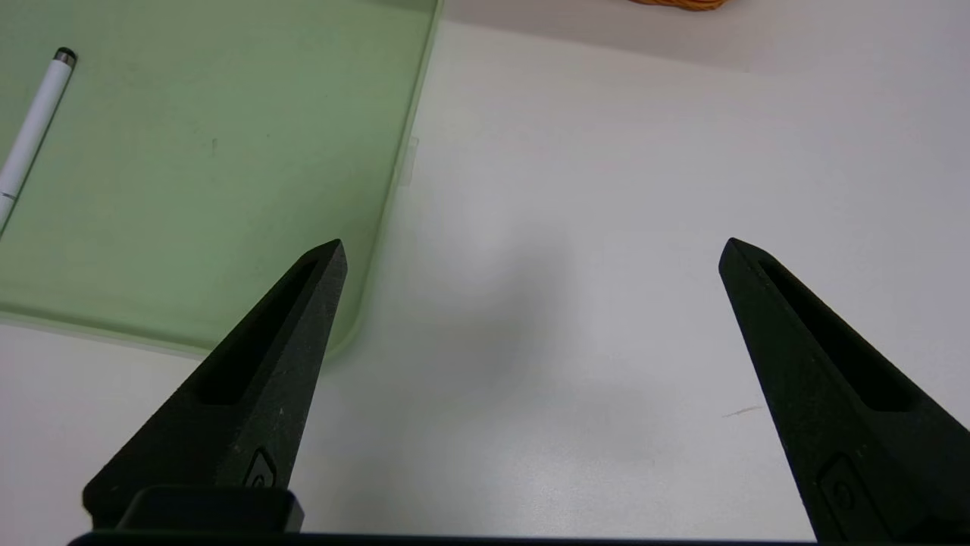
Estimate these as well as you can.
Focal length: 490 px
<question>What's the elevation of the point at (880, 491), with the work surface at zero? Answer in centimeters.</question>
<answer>18.5</answer>
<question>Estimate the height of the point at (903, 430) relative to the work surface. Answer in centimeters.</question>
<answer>18.6</answer>
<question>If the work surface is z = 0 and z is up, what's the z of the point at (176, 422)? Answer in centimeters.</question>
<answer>18.1</answer>
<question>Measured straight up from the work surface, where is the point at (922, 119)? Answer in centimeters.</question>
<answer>0.0</answer>
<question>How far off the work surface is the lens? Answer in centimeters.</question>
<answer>25.2</answer>
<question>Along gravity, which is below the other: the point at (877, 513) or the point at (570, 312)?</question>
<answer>point at (570, 312)</answer>
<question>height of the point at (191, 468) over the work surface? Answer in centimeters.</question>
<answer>18.6</answer>
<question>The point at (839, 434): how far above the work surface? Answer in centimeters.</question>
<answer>17.9</answer>
